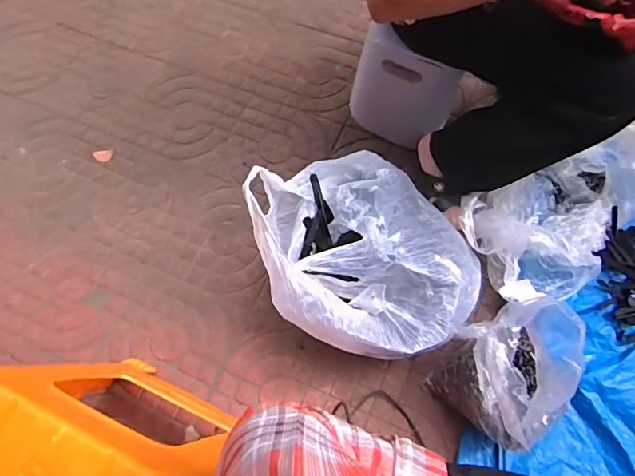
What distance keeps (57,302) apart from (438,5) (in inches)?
36.46

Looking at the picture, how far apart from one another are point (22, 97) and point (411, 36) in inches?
39.28

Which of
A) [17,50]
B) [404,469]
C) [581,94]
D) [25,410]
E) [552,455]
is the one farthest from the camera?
[17,50]

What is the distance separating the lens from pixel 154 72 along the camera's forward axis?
1.204 metres

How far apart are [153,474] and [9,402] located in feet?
0.533

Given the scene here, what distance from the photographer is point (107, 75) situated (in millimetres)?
1211

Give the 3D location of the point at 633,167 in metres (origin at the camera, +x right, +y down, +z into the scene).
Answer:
(0.649, -0.146, 0.981)

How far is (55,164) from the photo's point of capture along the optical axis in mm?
1102

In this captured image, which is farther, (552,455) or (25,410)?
(552,455)

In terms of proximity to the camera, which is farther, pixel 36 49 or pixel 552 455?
pixel 36 49

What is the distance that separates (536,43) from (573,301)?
0.537 metres

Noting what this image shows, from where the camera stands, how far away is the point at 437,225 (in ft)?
2.955

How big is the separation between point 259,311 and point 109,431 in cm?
49.8

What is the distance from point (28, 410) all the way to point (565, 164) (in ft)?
3.560

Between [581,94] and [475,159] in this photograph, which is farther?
[475,159]

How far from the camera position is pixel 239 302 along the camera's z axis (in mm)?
981

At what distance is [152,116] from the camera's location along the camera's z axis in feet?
3.791

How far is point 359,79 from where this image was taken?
1.061 m

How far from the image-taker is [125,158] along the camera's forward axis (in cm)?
110.7

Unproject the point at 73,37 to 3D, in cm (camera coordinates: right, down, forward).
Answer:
(-67.3, -55.3, 125.9)

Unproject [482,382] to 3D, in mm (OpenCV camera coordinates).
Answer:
(276, 244, 792)

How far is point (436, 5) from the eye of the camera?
644 mm

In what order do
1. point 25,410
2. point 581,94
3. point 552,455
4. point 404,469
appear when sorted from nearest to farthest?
point 404,469 < point 25,410 < point 581,94 < point 552,455
